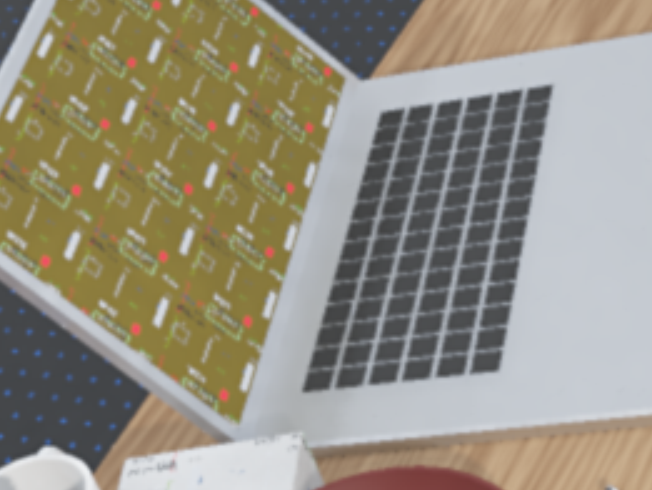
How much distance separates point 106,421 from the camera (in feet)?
8.874

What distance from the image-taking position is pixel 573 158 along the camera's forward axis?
1312 millimetres

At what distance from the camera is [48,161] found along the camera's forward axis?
3.961 ft

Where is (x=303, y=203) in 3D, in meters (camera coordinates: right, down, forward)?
(-0.014, -0.025, 1.342)

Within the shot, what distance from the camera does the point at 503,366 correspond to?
1182 millimetres

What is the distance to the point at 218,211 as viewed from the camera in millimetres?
1283

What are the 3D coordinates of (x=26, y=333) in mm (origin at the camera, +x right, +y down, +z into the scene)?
(-394, 116, 2908)

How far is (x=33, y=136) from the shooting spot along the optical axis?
3.970 ft

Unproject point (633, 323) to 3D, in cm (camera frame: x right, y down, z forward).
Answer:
(16.0, 4.1, 117.7)

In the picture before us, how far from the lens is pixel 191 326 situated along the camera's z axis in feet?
3.980

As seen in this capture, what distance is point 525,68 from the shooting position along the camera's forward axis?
140.4 cm

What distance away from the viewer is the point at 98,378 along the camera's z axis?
277.9 cm
